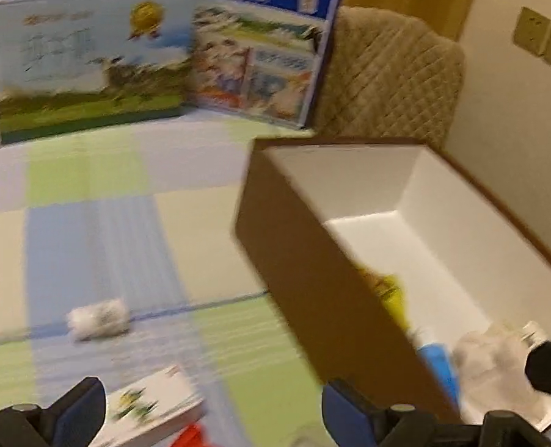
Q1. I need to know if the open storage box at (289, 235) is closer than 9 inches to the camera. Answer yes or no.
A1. No

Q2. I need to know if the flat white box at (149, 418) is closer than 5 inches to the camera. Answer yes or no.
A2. No

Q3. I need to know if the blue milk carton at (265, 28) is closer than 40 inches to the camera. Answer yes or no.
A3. Yes

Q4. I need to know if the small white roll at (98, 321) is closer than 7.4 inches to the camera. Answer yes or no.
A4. No

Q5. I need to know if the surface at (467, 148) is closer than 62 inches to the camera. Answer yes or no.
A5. Yes

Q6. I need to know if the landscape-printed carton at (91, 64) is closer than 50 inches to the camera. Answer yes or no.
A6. Yes

